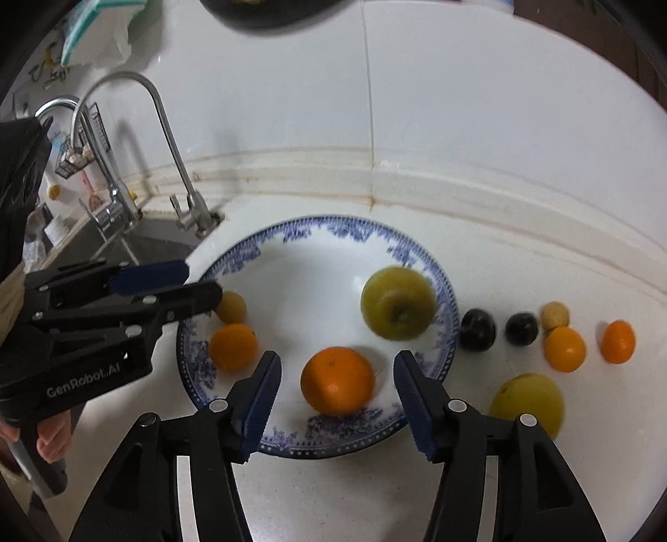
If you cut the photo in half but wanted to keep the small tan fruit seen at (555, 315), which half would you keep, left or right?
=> Right.
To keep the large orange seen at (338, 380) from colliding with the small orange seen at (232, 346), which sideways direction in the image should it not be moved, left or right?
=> Left.
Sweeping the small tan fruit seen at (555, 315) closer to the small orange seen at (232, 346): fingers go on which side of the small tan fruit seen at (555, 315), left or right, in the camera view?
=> Right.
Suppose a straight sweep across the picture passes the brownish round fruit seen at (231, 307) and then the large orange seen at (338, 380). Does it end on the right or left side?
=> Right.
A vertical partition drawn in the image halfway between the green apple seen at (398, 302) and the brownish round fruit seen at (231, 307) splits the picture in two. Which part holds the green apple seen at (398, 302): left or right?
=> Right.
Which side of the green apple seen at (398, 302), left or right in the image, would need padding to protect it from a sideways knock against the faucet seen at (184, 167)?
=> Left.
